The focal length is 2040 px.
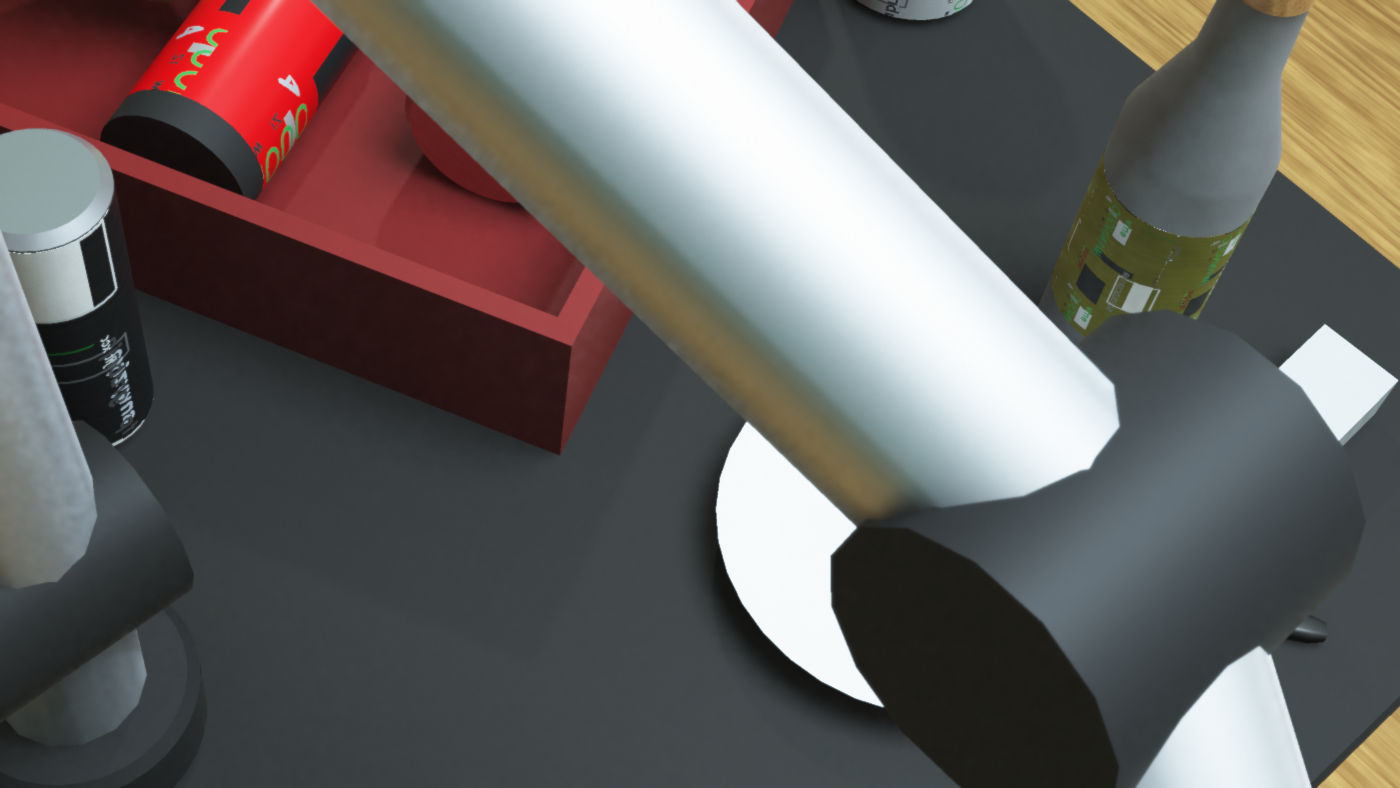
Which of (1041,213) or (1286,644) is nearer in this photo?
(1286,644)

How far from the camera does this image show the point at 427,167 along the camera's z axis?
34.18 inches

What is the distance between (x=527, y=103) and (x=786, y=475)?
1.594ft

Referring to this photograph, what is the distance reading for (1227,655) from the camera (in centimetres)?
33.9

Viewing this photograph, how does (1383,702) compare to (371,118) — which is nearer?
(1383,702)

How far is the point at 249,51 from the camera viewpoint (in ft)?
2.66

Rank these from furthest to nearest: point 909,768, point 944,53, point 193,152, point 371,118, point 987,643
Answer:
point 944,53 > point 371,118 > point 193,152 > point 909,768 > point 987,643

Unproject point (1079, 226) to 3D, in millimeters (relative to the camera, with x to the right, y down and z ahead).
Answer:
(147, -65, 789)

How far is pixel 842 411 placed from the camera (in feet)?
1.09

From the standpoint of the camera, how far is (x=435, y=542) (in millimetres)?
771

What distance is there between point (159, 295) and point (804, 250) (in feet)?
1.79

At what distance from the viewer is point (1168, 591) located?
33.0 centimetres

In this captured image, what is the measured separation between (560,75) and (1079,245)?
0.50 m

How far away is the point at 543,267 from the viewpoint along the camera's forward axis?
2.775 ft

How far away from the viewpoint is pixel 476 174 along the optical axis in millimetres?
848

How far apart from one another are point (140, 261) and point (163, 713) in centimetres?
20.3

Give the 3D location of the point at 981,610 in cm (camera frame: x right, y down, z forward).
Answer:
(4.6, 3.5, 33.1)
